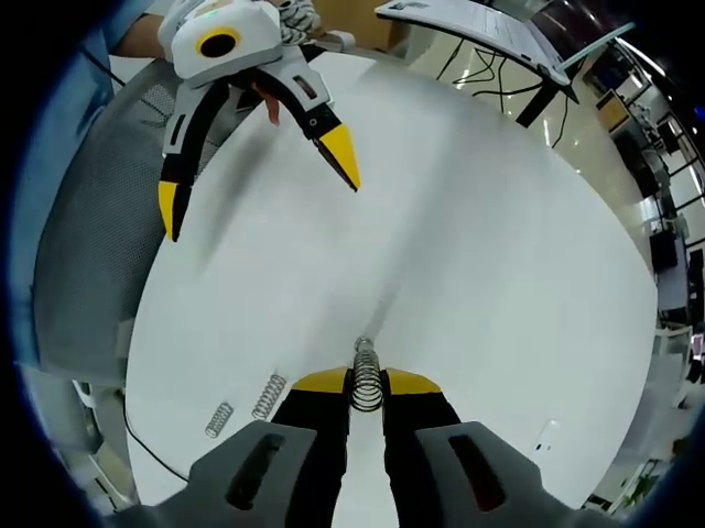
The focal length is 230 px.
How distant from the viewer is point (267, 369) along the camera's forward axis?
7.66 inches

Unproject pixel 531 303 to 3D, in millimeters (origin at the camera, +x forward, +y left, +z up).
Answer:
(223, -202, -40)

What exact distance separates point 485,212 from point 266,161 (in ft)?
0.86

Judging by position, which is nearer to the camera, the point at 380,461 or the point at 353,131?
the point at 380,461

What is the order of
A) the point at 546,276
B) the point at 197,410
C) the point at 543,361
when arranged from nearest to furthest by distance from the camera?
1. the point at 197,410
2. the point at 543,361
3. the point at 546,276

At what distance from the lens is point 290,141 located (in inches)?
9.59

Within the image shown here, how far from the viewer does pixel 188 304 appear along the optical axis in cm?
20.0

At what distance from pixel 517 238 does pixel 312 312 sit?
0.25 meters

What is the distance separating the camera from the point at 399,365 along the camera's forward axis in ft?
0.67

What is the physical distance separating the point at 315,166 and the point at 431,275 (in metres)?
0.17

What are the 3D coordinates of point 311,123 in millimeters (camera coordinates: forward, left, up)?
(137, 35, 101)

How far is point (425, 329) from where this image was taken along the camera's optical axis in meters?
0.21

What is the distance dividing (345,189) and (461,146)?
169 mm

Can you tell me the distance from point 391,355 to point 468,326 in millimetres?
84

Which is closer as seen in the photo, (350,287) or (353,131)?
(350,287)

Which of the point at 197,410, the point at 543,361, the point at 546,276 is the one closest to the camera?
the point at 197,410

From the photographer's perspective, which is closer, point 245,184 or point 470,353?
point 470,353

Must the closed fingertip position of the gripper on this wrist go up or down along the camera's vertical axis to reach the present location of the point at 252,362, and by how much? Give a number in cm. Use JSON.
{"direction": "down", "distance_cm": 2.8}

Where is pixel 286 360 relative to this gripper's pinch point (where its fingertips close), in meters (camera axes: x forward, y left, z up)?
(0.072, 0.074, -0.023)

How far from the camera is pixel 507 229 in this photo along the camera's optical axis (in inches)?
9.40

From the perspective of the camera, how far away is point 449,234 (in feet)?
0.76

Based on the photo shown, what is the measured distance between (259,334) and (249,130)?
25.8 centimetres

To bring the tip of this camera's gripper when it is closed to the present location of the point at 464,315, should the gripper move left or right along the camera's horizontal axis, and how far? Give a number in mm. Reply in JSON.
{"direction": "right", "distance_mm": 99}

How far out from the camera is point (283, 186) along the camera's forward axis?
0.23 metres

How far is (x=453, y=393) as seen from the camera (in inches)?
7.88

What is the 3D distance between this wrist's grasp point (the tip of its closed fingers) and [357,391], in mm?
25

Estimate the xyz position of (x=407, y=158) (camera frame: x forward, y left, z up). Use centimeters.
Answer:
(24.7, -5.2, 12.8)
